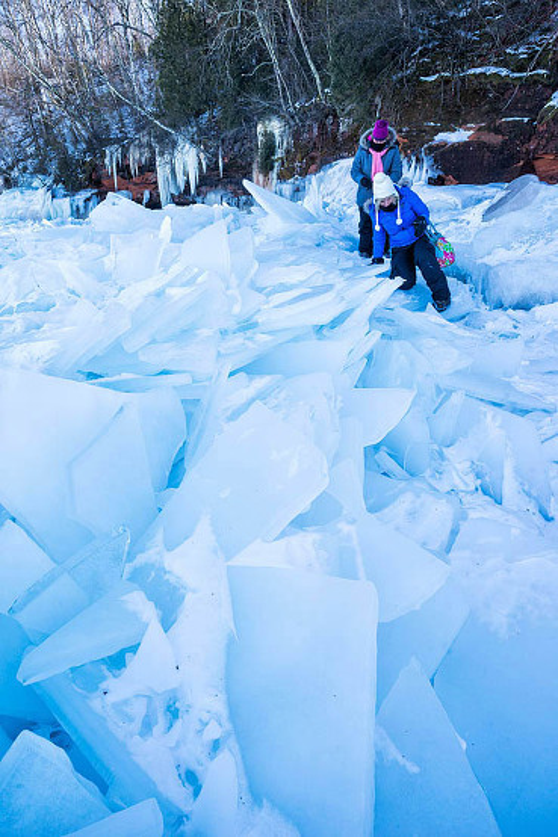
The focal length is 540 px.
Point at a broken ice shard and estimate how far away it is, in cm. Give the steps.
Position in the image: (306, 695)
Edges: (288, 571), (324, 834)
Size in the image = sqrt((324 - 288)^2 + (834 - 571)^2) = 265 px
Actual size: about 90.9 cm
Depth = focal length * actual size / size in the image = 540 * 90.9 / 265 = 185.2 cm
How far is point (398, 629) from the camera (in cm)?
203.7
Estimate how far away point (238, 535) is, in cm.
212.3
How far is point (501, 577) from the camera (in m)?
2.22
